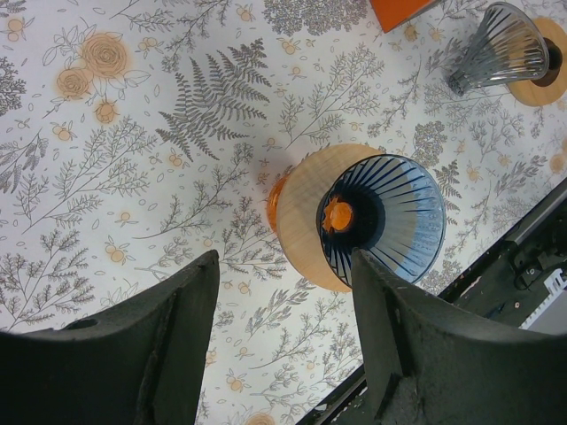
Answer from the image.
Question: whats the distance to the wooden disc located at (307, 183) from the gripper fingers
Use millimetres.
Answer: 125

